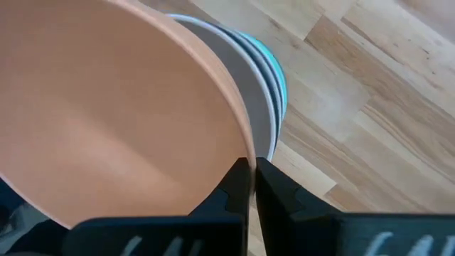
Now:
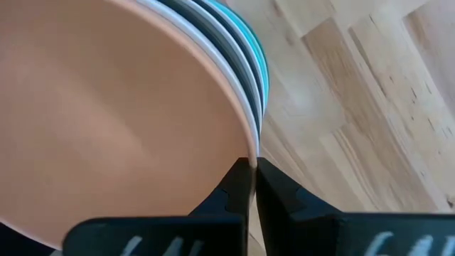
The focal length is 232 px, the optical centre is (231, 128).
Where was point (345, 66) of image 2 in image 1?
[350, 49]
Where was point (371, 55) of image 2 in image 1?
[369, 32]
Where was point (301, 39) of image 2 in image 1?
[304, 41]
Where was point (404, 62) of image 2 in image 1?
[403, 27]
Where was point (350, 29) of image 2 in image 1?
[343, 18]
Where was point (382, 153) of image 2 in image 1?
[418, 114]
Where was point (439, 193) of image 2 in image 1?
out of view
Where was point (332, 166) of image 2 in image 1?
[373, 140]
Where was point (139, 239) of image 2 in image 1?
on the gripper
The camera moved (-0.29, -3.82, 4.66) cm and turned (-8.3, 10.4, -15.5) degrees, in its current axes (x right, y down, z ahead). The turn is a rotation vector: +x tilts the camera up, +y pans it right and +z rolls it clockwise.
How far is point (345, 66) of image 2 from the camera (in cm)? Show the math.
In image 1: (350, 49)
Lens distortion: small
With the camera's turn undone = (350, 49) rotated by (8.3, -10.4, 15.5) degrees = (326, 47)
Disparity in x = 326 − 345 = -19 px
Pixels from centre = 326 − 231 = 95 px
Depth = (focal length × move right − pixels from centre × move ahead) ÷ disparity = (232 × (-0.29) − 95 × 4.66) ÷ (-19) = (-67.28 − 442.7) ÷ (-19) = -509.98 ÷ (-19) = 26.8 cm
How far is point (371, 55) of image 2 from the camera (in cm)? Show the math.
In image 1: (369, 32)
Lens distortion: small
With the camera's turn undone = (369, 32) rotated by (8.3, -10.4, 15.5) degrees = (347, 37)
Disparity in x = 347 − 371 = -24 px
Pixels from centre = 347 − 231 = 116 px
Depth = (focal length × move right − pixels from centre × move ahead) ÷ disparity = (232 × (-0.29) − 116 × 4.66) ÷ (-24) = (-67.28 − 540.56) ÷ (-24) = -607.84 ÷ (-24) = 25.3 cm
